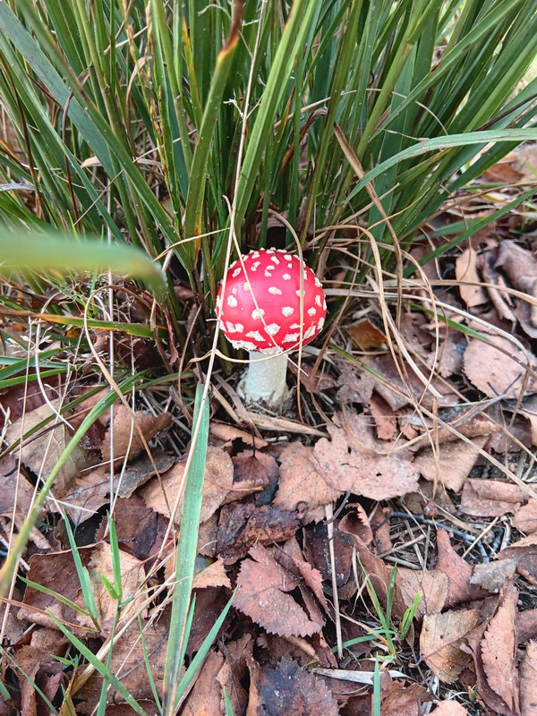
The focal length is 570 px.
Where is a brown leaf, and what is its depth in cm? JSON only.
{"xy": [72, 591], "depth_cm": 25.5}
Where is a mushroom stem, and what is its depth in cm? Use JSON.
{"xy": [265, 379], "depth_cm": 30.7}
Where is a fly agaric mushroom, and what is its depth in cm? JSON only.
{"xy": [268, 317], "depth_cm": 24.5}
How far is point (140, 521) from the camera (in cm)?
27.3
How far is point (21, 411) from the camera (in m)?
0.307
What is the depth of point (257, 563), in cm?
25.5
